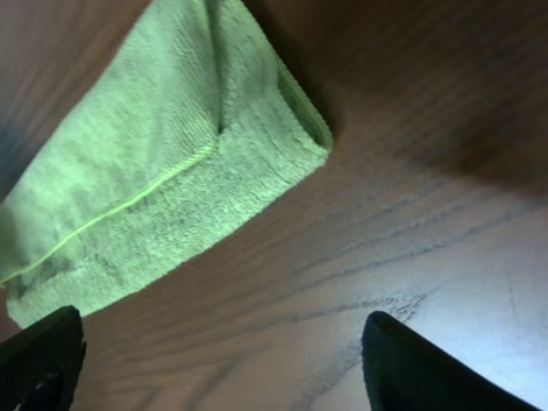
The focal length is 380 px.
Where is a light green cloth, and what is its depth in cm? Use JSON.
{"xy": [193, 135], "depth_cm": 17.4}
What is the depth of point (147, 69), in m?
0.181
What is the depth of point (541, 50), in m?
0.113
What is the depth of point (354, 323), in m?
0.165
